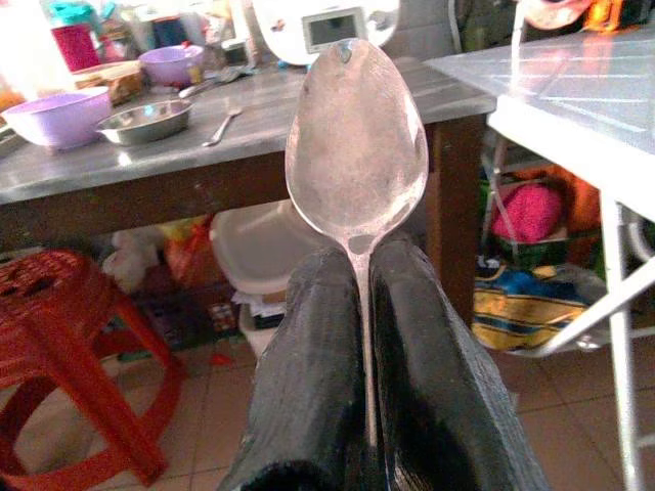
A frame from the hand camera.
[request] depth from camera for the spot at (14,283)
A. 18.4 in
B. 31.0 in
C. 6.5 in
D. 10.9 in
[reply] B. 31.0 in
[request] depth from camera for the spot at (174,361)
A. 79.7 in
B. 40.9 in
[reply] B. 40.9 in
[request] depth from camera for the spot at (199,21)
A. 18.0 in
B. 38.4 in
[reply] B. 38.4 in
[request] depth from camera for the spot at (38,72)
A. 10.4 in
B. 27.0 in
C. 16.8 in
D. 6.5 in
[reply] B. 27.0 in
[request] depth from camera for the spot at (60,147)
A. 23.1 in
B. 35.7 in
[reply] A. 23.1 in
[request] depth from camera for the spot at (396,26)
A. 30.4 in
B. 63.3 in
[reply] A. 30.4 in
